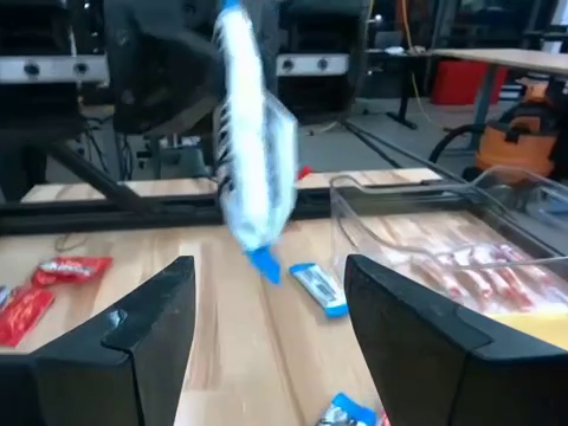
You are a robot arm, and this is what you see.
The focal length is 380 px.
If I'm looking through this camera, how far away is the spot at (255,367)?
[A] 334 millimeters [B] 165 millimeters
[A]
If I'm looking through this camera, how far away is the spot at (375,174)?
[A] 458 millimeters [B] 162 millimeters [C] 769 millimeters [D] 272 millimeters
[C]
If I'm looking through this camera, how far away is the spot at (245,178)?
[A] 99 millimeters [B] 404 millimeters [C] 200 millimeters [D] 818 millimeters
[A]
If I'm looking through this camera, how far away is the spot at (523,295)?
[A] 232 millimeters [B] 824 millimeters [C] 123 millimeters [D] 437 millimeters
[D]
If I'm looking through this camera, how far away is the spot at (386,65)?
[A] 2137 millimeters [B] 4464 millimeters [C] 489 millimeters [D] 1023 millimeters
[B]
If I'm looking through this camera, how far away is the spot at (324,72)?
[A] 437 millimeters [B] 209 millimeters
[B]
